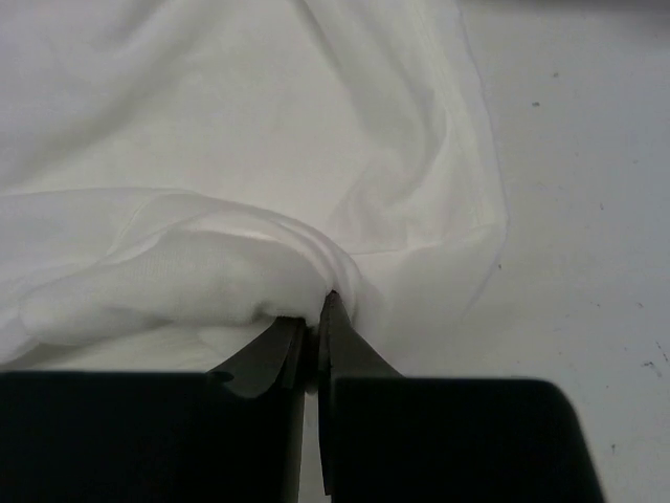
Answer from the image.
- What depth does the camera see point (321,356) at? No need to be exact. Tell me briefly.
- About 92 mm.
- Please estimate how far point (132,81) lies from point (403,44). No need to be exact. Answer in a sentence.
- They're about 143 mm apart.
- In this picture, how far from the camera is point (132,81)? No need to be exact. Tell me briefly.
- Close to 203 mm.
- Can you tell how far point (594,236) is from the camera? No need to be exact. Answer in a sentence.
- It's roughly 248 mm from the lens.
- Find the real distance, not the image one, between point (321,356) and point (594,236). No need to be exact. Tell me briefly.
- roughly 227 mm
